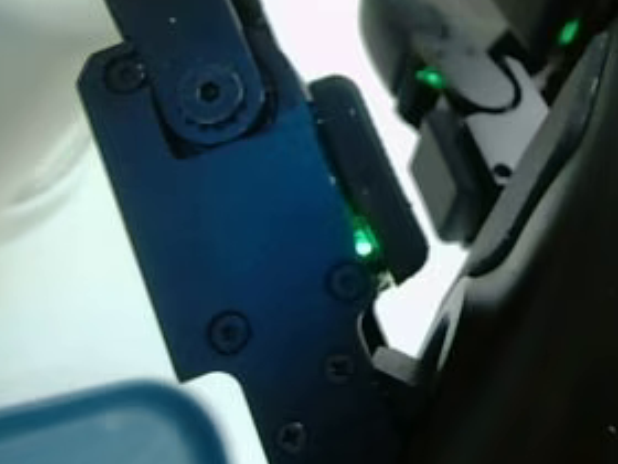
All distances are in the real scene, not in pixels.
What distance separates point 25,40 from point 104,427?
172 mm

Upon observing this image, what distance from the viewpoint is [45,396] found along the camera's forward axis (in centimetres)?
24.4

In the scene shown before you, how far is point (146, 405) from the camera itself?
0.264m

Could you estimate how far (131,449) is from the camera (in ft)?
0.837

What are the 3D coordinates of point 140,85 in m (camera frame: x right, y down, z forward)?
(-0.018, -0.016, 0.076)

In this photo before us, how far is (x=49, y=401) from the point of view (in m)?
0.242

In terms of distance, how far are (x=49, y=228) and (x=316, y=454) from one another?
0.707 ft

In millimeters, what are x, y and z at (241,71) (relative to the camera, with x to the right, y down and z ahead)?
(-7, -17, 73)

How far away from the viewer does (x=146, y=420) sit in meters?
0.262

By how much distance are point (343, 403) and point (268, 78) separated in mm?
35

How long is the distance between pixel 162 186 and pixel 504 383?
4.1 centimetres

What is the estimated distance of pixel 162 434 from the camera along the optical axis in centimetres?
26.5

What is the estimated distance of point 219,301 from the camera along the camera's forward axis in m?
0.072

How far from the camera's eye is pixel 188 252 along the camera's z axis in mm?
73

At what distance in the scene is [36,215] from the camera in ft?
0.853

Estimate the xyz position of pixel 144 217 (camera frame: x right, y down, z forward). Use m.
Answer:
(-0.017, -0.002, 0.074)
